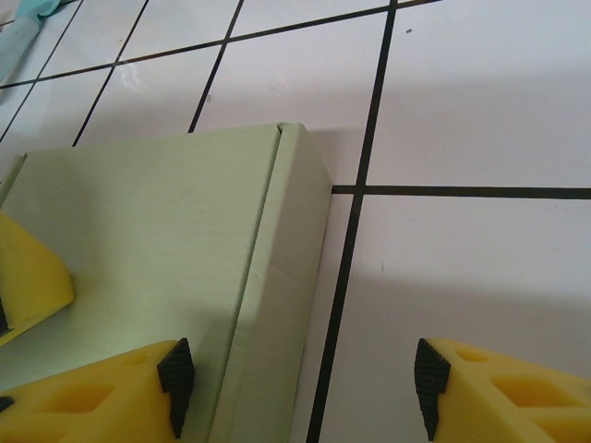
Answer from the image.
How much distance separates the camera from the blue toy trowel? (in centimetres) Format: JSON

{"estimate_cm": 33.0}

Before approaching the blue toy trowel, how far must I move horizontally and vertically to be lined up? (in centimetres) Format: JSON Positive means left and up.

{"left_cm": 25.4, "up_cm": 8.1}

